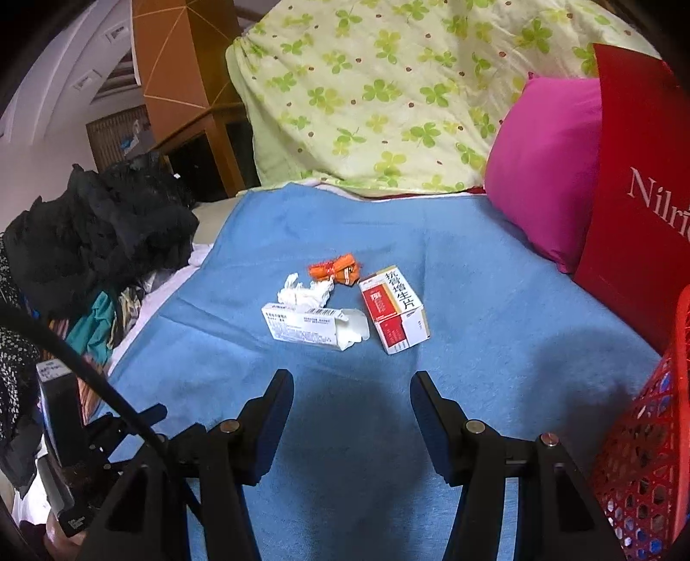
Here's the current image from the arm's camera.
The clover-print quilt @ column 388, row 86 sits 66.2 cm from the camera.
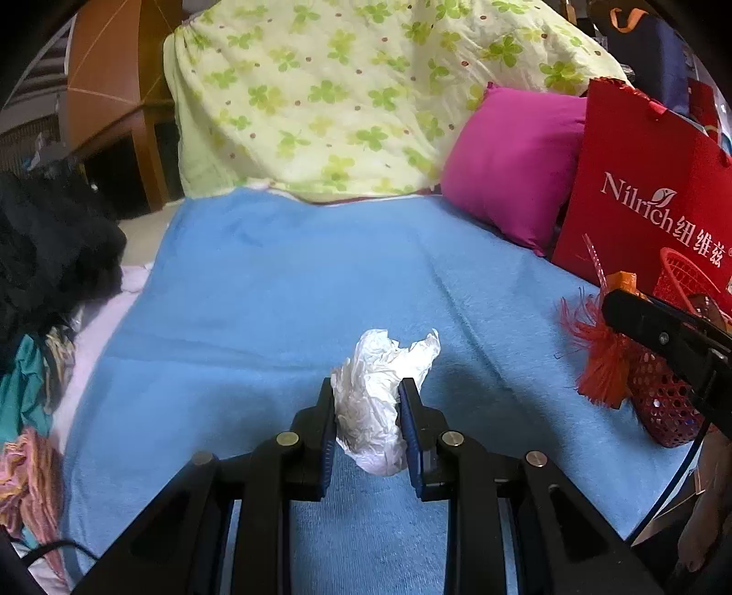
The spot at pixel column 298, row 315 sits 33.4 cm from the camera.
